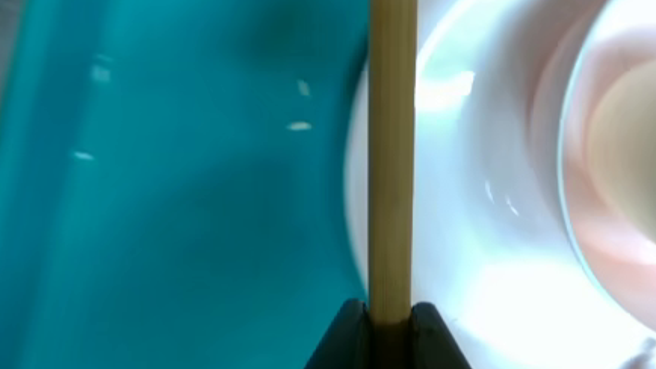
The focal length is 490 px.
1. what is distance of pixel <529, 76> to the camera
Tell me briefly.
Roughly 15.2 centimetres from the viewpoint.
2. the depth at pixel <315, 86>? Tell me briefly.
Looks like 16.4 centimetres.
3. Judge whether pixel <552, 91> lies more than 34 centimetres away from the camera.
Nope.
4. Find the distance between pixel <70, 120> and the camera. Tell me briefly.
About 16.6 centimetres.
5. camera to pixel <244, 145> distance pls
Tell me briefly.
About 16.9 centimetres.
